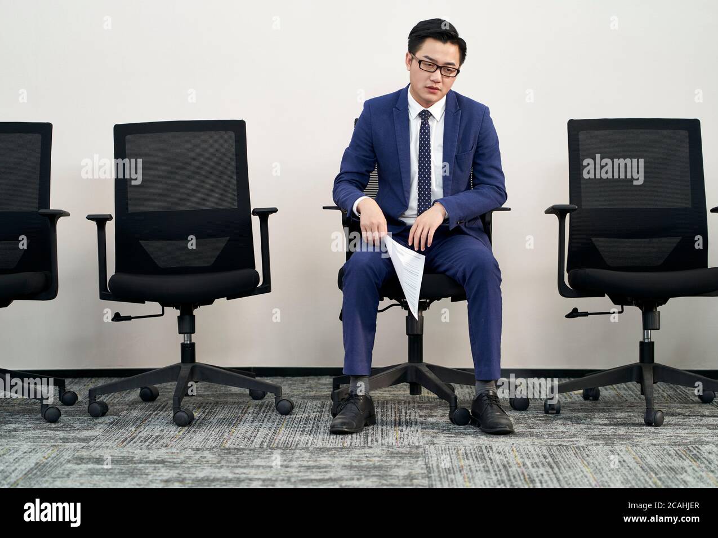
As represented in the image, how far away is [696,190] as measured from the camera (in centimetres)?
250

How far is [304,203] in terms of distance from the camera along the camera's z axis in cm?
299

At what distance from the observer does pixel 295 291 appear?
3013 mm

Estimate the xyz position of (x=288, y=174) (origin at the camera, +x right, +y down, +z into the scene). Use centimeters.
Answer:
(-30, -41, 298)

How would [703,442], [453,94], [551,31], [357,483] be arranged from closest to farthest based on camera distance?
[357,483]
[703,442]
[453,94]
[551,31]

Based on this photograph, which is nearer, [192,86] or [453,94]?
[453,94]

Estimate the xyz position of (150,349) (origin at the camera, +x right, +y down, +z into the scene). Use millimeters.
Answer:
(-907, 349, 3037)

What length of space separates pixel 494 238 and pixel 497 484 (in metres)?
1.49

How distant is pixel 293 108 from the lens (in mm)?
2954

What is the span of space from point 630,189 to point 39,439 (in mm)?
2114

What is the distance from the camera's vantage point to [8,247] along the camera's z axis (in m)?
2.56

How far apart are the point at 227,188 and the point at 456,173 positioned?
82 centimetres

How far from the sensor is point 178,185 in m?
2.49

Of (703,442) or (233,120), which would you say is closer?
(703,442)

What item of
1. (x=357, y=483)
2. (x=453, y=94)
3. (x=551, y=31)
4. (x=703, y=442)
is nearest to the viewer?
(x=357, y=483)

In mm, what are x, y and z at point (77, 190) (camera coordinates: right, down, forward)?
(-1203, -336, 2989)

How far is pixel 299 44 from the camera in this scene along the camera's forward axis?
2.94 metres

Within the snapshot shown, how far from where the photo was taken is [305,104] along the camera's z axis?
295 centimetres

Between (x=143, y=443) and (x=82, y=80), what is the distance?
1.72m

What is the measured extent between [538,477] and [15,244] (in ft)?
6.56

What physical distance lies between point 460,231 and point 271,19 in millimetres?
1321

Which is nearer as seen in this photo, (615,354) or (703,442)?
(703,442)

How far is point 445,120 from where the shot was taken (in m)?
2.33
